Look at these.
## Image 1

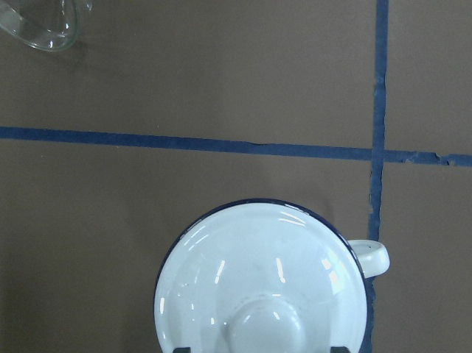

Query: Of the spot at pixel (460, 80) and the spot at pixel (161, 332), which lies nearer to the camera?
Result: The spot at pixel (161, 332).
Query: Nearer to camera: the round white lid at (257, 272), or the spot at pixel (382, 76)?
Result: The round white lid at (257, 272).
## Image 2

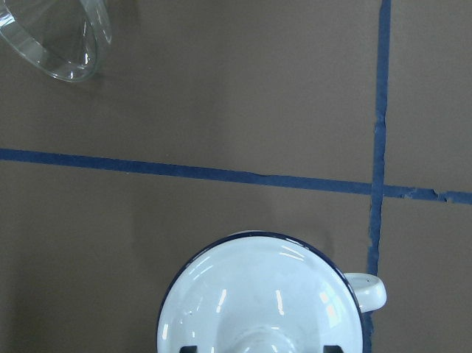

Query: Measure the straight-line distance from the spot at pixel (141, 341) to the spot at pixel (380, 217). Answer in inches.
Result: 8.8 inches.
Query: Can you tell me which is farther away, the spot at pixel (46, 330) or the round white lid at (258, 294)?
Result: The spot at pixel (46, 330).
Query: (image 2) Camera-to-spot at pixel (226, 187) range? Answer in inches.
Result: 11.4 inches.
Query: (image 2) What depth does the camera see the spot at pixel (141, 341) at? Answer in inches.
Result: 11.1 inches.
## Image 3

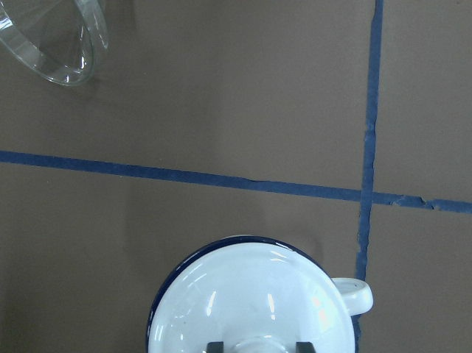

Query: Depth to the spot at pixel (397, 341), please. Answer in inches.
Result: 11.1 inches.
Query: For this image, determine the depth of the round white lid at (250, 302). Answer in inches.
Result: 7.4 inches.
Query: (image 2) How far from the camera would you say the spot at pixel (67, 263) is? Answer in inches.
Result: 11.3 inches.
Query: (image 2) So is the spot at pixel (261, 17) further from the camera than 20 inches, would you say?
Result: Nope.
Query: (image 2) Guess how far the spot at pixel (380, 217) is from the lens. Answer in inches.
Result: 11.2 inches.
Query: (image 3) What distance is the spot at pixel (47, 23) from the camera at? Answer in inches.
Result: 12.0 inches.
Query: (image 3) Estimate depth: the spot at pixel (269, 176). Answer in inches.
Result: 11.6 inches.
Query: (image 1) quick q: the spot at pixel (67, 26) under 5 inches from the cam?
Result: Nope.
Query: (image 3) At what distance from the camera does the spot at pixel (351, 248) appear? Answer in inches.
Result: 11.4 inches.
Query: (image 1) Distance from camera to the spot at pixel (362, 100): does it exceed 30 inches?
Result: Nope.
